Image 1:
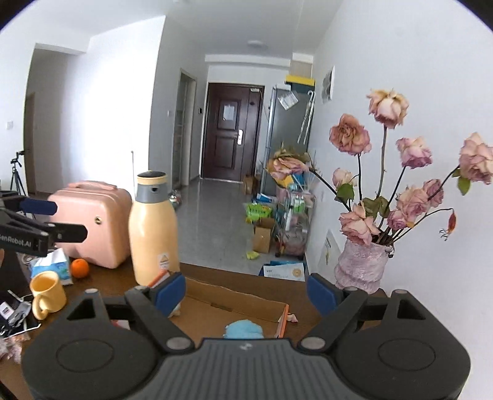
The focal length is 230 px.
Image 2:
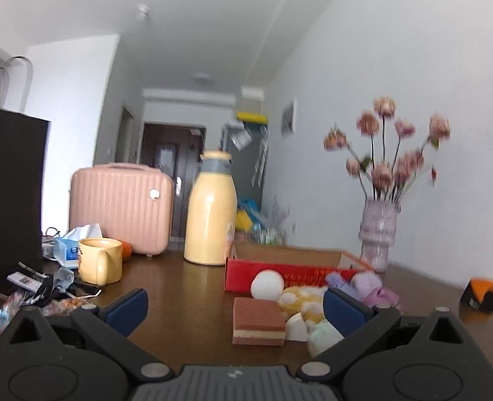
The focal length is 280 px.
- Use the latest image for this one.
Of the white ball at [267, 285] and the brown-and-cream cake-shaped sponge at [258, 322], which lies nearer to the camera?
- the brown-and-cream cake-shaped sponge
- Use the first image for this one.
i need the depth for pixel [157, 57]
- approx. 2.1 m
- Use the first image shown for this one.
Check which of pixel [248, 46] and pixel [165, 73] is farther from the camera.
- pixel [248, 46]
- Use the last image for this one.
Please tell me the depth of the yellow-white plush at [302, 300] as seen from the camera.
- approx. 0.4 m
